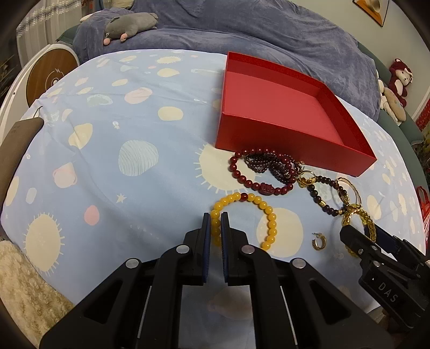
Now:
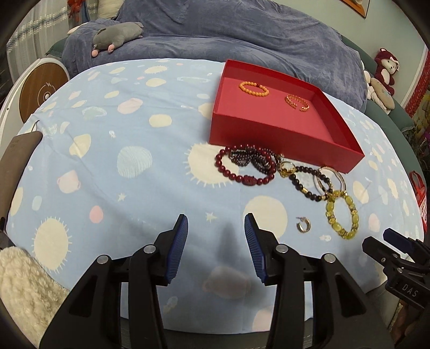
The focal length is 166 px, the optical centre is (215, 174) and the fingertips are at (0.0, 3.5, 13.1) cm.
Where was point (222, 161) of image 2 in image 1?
[237, 165]
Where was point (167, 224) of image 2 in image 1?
[172, 234]
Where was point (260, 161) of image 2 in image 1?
[279, 168]
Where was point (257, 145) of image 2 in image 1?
[277, 151]
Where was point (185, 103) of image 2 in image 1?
[198, 97]
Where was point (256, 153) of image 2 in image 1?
[275, 159]
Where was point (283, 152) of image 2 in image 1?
[303, 159]
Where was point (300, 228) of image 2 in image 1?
[316, 245]
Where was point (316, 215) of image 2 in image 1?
[332, 231]
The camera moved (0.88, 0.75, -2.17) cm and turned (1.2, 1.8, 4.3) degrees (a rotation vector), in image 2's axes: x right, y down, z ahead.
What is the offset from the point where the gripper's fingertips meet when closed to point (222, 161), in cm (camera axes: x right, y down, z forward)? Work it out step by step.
Match in image 1: (237, 165)
Lens distortion: small
Without the rotation = (237, 165) rotated by (-1.2, -1.8, -4.3) degrees = (231, 167)
Parallax in x = 231 - 222 = 9 px, too small to triangulate
Depth ≈ 19.5 cm
Right of the camera = (x - centre x) × depth / focal length = (222 - 215) × 19.5 / 166 = 0.8 cm
Down from the camera = (y - centre y) × depth / focal length = (161 - 174) × 19.5 / 166 = -1.5 cm
Offset = (right, down, depth) - fingertips = (0.8, -1.5, 19.5) - (0.0, 3.5, 13.1) = (0.8, -5.0, 6.4) cm
Between the fingers? no
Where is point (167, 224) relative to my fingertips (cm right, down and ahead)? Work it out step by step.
Match in image 1: (172, 234)
Lens distortion: small
Without the rotation = (172, 234) rotated by (-1.2, -1.8, -4.3) degrees = (171, 242)
Parallax in y = 242 - 224 = 18 px
Pixels from centre = 242 - 174 = 68 px
Depth = (focal length × move down - pixels from centre × move ahead) / parallax = (166 × 0.75 - 68 × (-2.17)) / 18 = (124.5 - (-147.56)) / 18 = 272.06 / 18 = 15.1 cm
Right of the camera ≈ -4.6 cm
Down from the camera ≈ 4.8 cm
Offset = (right, down, depth) - fingertips = (-4.6, 4.8, 15.1) - (0.0, 3.5, 13.1) = (-4.6, 1.3, 2.0) cm
Between the fingers? no
